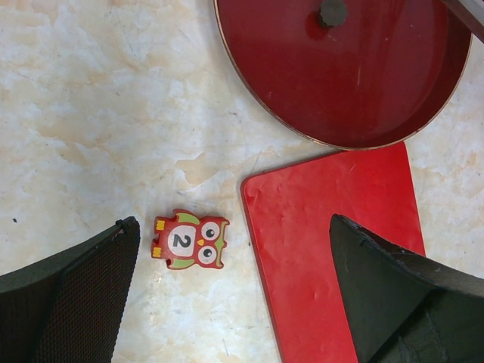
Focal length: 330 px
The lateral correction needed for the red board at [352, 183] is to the right.
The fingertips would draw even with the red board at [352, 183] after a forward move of 0.150 meters.
